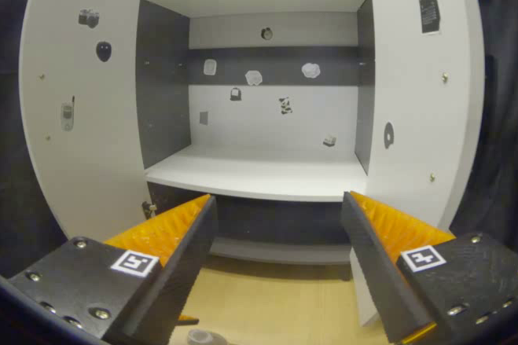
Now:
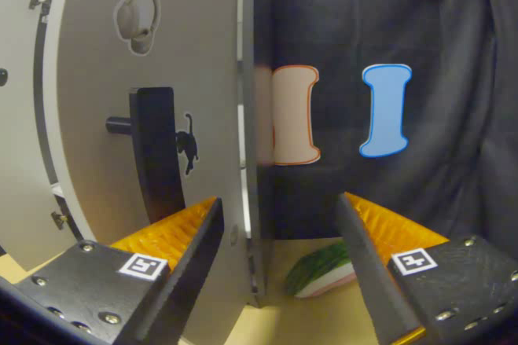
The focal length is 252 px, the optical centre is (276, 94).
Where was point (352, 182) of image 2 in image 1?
hidden
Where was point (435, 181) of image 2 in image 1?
[482, 161]
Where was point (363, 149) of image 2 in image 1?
hidden
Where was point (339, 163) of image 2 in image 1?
hidden
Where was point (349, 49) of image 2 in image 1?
hidden
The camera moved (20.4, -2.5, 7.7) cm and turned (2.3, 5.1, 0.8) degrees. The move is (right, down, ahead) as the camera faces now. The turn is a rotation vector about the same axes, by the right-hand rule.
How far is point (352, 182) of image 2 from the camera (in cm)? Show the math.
In image 1: hidden, so can't triangulate
Depth by eye ≈ 72.2 cm
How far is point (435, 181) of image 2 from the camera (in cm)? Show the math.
In image 1: (482, 161)
Lens distortion: too large to triangulate
Depth by eye ≈ 71.0 cm
